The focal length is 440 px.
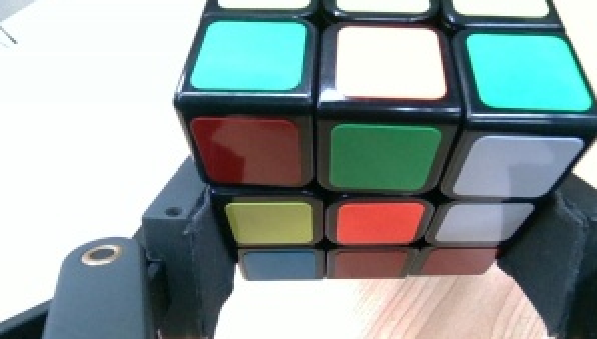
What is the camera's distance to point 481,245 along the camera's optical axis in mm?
82

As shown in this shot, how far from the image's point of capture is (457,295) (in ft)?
0.561

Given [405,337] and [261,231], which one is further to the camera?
[405,337]

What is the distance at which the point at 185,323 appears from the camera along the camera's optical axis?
0.244 feet

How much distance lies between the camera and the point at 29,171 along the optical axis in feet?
0.976

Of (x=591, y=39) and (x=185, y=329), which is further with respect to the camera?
(x=591, y=39)

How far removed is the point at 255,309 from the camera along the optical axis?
7.52 inches

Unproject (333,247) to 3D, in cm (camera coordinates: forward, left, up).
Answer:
(8.7, -0.7, -1.6)

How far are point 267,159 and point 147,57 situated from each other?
0.325 m

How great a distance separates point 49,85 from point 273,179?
1.201ft

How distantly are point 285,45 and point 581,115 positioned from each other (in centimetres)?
4.0

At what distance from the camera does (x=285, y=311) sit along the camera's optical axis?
0.613 feet

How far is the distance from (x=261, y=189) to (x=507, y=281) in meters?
0.138

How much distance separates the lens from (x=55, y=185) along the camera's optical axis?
0.922ft

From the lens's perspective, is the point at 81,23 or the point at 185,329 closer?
the point at 185,329

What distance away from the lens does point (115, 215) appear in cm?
25.0

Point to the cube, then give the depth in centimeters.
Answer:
[381, 115], 5.3 centimeters

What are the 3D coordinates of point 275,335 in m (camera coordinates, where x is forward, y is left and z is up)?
(0.181, 0.009, -0.069)
